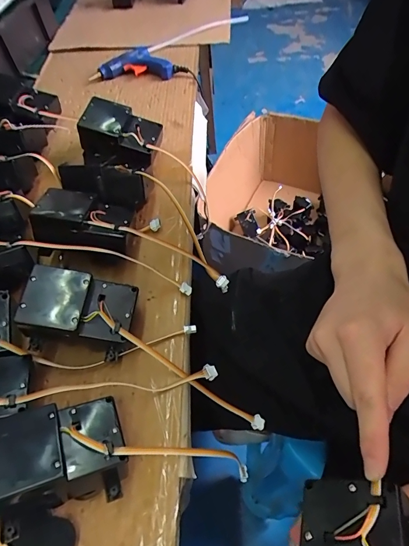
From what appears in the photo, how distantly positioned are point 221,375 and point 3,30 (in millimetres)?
729

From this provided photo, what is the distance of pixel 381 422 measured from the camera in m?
0.216

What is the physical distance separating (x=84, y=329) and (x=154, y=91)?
45.5 centimetres

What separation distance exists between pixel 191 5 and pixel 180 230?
24.97 inches

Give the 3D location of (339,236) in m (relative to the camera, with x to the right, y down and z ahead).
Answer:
(0.128, -0.035, 0.339)

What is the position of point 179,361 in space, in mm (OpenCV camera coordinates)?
(-26, 91, 369)

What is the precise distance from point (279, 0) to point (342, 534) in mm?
2613

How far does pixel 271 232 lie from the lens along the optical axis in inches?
44.69

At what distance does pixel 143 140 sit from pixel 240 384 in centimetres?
35.1

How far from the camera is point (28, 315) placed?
31.8cm

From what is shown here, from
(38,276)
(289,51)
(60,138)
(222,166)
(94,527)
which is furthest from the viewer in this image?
(289,51)

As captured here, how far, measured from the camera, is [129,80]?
2.075ft

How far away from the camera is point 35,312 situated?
12.63 inches

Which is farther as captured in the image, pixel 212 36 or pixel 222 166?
pixel 222 166

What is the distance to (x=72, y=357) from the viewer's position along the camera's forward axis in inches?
14.31

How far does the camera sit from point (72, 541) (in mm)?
288

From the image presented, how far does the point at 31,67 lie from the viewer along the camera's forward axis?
2.224 feet

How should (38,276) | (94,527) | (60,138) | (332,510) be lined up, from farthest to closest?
1. (60,138)
2. (38,276)
3. (94,527)
4. (332,510)

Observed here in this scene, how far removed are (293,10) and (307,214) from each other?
151.4cm

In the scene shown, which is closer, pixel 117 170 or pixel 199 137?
pixel 117 170

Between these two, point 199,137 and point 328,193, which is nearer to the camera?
point 328,193

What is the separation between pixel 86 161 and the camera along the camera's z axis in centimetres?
49.8

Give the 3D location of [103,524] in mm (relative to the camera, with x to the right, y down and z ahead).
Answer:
(-83, 206, 293)
